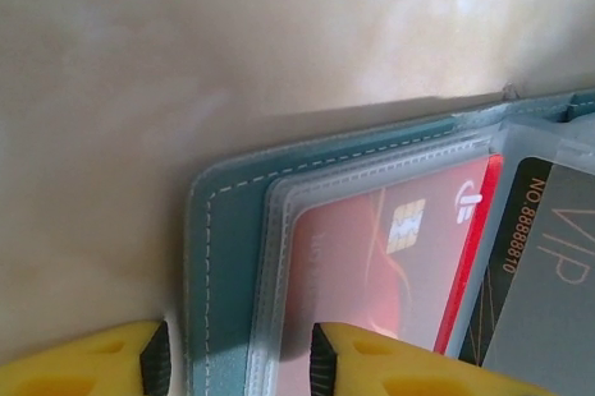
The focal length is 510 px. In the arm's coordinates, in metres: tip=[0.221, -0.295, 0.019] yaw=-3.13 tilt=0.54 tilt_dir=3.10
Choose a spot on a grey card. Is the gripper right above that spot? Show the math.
Grey card: at (584, 298)
Where the gripper would land: (240, 344)
Gap right in the picture ~ 0.070 m
Gap up in the picture ~ 0.000 m
Picture right, in the arm's axes = (cos(yaw), sin(yaw)) = (cos(-3.13), sin(-3.13)) = (-1.000, -0.012)
Picture up, in the arm's axes = (-sin(yaw), cos(yaw)) = (0.012, -1.000)
Move = gap right * picture right + gap up * picture up = 0.070 * (-1.000, -0.012) + 0.000 * (0.012, -1.000) = (-0.070, -0.001) m
Goal = tip + move = (0.221, -0.295) + (-0.070, -0.001) = (0.151, -0.296) m
Length of the move = sqrt((-0.070)**2 + (-0.001)**2) = 0.070 m
Lined up (within 0.02 m)? 0.070 >= 0.02, so no
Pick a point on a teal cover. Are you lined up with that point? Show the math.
Teal cover: at (219, 272)
Where the gripper would land: (240, 344)
Gap right in the picture ~ -0.005 m
Gap up in the picture ~ 0.021 m
Picture right, in the arm's axes = (cos(yaw), sin(yaw)) = (cos(-3.13), sin(-3.13)) = (-1.000, -0.012)
Picture up, in the arm's axes = (-sin(yaw), cos(yaw)) = (0.012, -1.000)
Move = gap right * picture right + gap up * picture up = -0.005 * (-1.000, -0.012) + 0.021 * (0.012, -1.000) = (0.005, -0.021) m
Goal = tip + move = (0.221, -0.295) + (0.005, -0.021) = (0.226, -0.316) m
Length of the move = sqrt(0.005**2 + (-0.021)**2) = 0.022 m
Lined up (within 0.02 m)? 0.022 >= 0.02, so no
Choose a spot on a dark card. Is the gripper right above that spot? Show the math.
Dark card: at (520, 234)
Where the gripper would land: (240, 344)
Gap right in the picture ~ 0.068 m
Gap up in the picture ~ 0.007 m
Picture right, in the arm's axes = (cos(yaw), sin(yaw)) = (cos(-3.13), sin(-3.13)) = (-1.000, -0.012)
Picture up, in the arm's axes = (-sin(yaw), cos(yaw)) = (0.012, -1.000)
Move = gap right * picture right + gap up * picture up = 0.068 * (-1.000, -0.012) + 0.007 * (0.012, -1.000) = (-0.068, -0.008) m
Goal = tip + move = (0.221, -0.295) + (-0.068, -0.008) = (0.153, -0.303) m
Length of the move = sqrt((-0.068)**2 + (-0.008)**2) = 0.068 m
Lined up (within 0.02 m)? 0.068 >= 0.02, so no
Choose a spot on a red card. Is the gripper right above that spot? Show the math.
Red card: at (372, 259)
Where the gripper would land: (240, 344)
Gap right in the picture ~ 0.027 m
Gap up in the picture ~ 0.013 m
Picture right, in the arm's axes = (cos(yaw), sin(yaw)) = (cos(-3.13), sin(-3.13)) = (-1.000, -0.012)
Picture up, in the arm's axes = (-sin(yaw), cos(yaw)) = (0.012, -1.000)
Move = gap right * picture right + gap up * picture up = 0.027 * (-1.000, -0.012) + 0.013 * (0.012, -1.000) = (-0.027, -0.013) m
Goal = tip + move = (0.221, -0.295) + (-0.027, -0.013) = (0.194, -0.308) m
Length of the move = sqrt((-0.027)**2 + (-0.013)**2) = 0.030 m
Lined up (within 0.02 m)? 0.030 >= 0.02, so no
